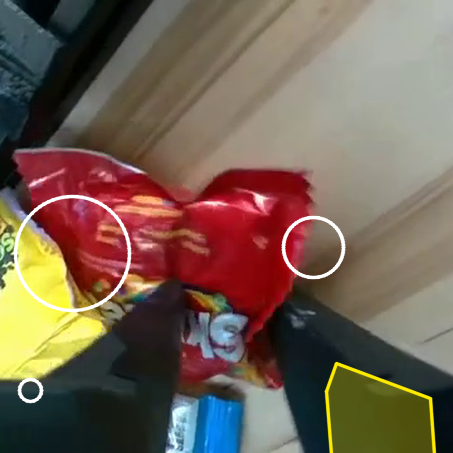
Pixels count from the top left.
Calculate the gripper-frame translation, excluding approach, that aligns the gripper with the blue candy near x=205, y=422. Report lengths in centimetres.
0.7 left, 3.4 down
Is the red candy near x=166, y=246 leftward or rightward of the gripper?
left
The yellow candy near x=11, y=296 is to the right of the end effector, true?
nope
